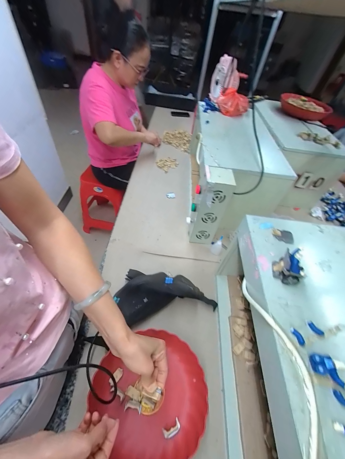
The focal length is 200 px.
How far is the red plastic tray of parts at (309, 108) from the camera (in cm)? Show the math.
Edges: (279, 99), (332, 112)
Real span ≈ 29.0 cm
Span in pixels = √((332 - 279)² + (112 - 99)²) = 55 px
Distance = focal length × real span / span in pixels = 200 × 29.0 / 55 = 105.5 cm
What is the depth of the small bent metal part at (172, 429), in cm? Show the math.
Edges: (163, 436), (180, 423)
Real span ≈ 4.4 cm
Span in pixels = √((180 - 163)² + (436 - 423)²) = 21 px
Distance = focal length × real span / span in pixels = 200 × 4.4 / 21 = 41.9 cm
